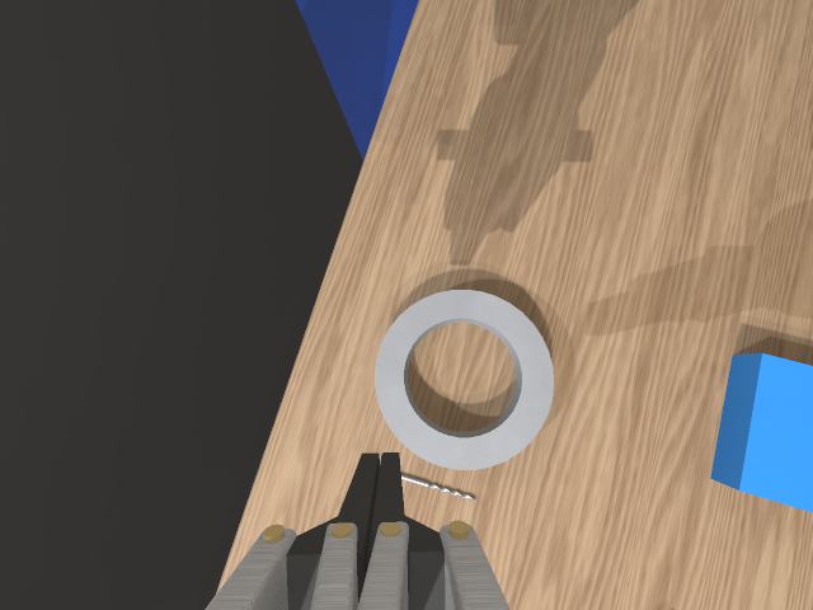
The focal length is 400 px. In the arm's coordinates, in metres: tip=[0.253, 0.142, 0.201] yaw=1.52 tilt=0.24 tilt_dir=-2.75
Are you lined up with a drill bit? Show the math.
Drill bit: at (436, 487)
Spot straight below the gripper: (413, 427)
Gap right in the picture ≈ 0.013 m
Gap up in the picture ≈ -0.042 m
Picture right, in the arm's axes = (cos(yaw), sin(yaw)) = (cos(1.52), sin(1.52)) = (0.051, 0.999)
Picture up, in the arm's axes = (-sin(yaw), cos(yaw)) = (-0.999, 0.051)
Move = gap right × picture right + gap up × picture up = 0.013 × (0.051, 0.999) + (-0.042) × (-0.999, 0.051) = (0.043, 0.011) m
Target = tip + move = (0.253, 0.142) + (0.043, 0.011) = (0.296, 0.153) m
Length of the move = √(0.043² + 0.011²) = 0.044 m
Lined up (within 0.02 m)? 0.044 ≥ 0.02, so no
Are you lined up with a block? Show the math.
Block: at (767, 430)
Spot straight below the gripper: (413, 427)
Gap right in the picture ≈ 0.207 m
Gap up in the picture ≈ -0.001 m
Picture right, in the arm's axes = (cos(yaw), sin(yaw)) = (cos(1.52), sin(1.52)) = (0.051, 0.999)
Picture up, in the arm's axes = (-sin(yaw), cos(yaw)) = (-0.999, 0.051)
Move = gap right × picture right + gap up × picture up = 0.207 × (0.051, 0.999) + (-0.001) × (-0.999, 0.051) = (0.012, 0.207) m
Target = tip + move = (0.253, 0.142) + (0.012, 0.207) = (0.265, 0.349) m
Length of the move = √(0.012² + 0.207²) = 0.207 m
Lined up (within 0.02 m)? 0.207 ≥ 0.02, so no
